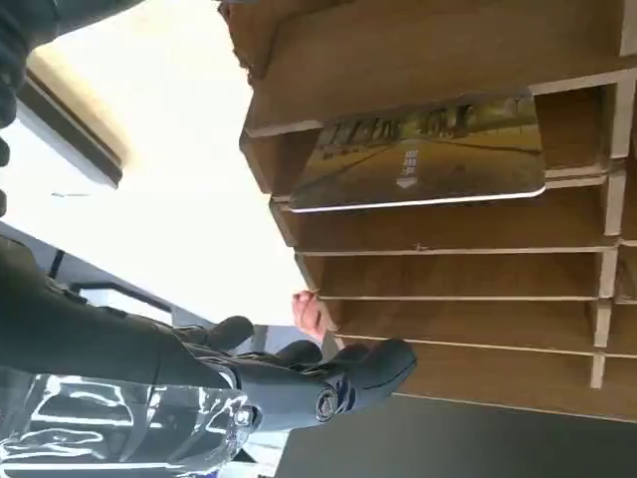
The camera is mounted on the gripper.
| deeper object, the spot at pixel x=460, y=335 vs the spot at pixel x=523, y=429 | the spot at pixel x=523, y=429 |
| depth to the spot at pixel x=411, y=407 | 28.5 cm |
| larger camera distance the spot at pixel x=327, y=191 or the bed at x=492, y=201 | not visible |
